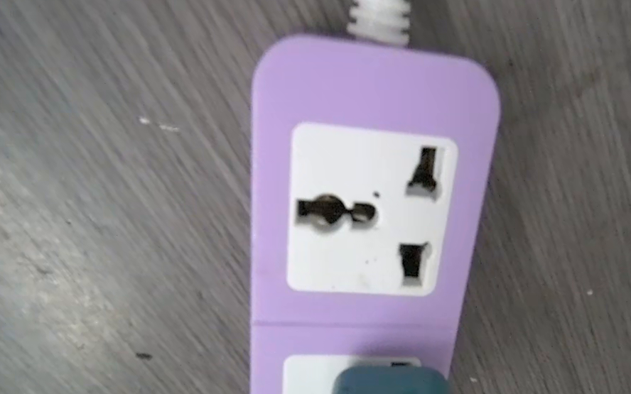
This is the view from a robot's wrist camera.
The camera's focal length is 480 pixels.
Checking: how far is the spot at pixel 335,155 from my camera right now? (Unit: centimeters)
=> 9.5cm
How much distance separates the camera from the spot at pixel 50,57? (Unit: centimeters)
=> 12.2cm
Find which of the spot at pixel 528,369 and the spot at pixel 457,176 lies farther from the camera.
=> the spot at pixel 528,369
